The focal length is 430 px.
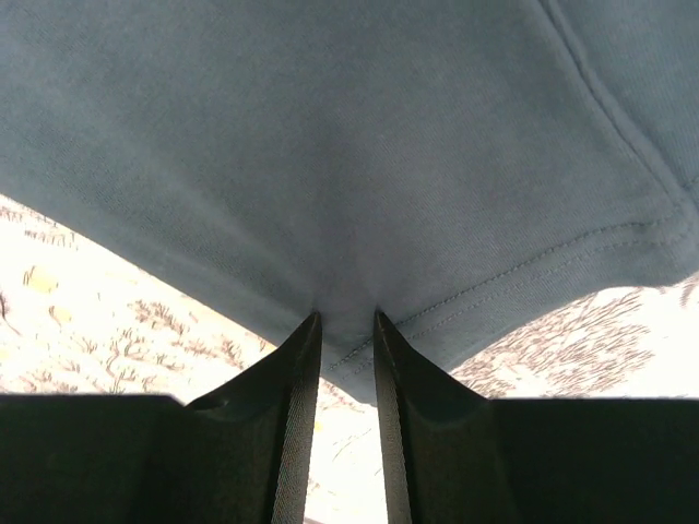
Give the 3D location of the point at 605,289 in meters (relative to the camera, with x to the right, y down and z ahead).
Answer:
(0.080, 0.007, 0.133)

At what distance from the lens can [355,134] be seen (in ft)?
0.336

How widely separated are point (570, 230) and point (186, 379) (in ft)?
0.541

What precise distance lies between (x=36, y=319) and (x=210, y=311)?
7.4cm

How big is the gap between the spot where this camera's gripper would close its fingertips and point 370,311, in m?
0.010

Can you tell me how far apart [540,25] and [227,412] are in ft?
0.299

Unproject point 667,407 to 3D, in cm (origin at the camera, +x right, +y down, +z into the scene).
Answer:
(2.5, 1.1, 3.3)

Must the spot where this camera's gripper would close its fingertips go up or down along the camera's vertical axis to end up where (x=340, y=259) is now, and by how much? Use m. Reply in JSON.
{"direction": "up", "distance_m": 0.021}

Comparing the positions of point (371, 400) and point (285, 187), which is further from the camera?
point (371, 400)

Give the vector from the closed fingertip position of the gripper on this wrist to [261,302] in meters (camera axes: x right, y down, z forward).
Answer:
(-0.029, -0.007, -0.001)

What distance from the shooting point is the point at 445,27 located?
0.083 metres

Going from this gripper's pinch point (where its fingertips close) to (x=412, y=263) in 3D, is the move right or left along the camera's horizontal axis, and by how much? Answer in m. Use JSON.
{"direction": "right", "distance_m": 0.020}

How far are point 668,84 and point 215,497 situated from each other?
115 mm

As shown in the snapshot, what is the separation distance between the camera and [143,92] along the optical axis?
3.91 inches

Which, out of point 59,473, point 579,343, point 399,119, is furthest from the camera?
point 579,343

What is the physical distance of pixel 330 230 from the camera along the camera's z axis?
12.4cm

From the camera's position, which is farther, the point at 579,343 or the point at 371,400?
the point at 371,400

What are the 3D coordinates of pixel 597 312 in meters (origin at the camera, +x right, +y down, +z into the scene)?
(0.082, 0.015, 0.141)

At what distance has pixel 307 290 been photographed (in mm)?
142

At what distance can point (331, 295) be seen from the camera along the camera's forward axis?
5.61 inches

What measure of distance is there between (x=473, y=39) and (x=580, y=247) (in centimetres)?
7.0

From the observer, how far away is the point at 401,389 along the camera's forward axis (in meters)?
0.083

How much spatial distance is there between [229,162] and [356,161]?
3.3 centimetres

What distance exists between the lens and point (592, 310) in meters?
0.140

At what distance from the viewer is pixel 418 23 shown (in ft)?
0.273

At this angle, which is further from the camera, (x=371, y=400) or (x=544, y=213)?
(x=371, y=400)

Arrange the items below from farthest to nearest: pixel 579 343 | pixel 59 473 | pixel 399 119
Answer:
pixel 579 343 → pixel 399 119 → pixel 59 473
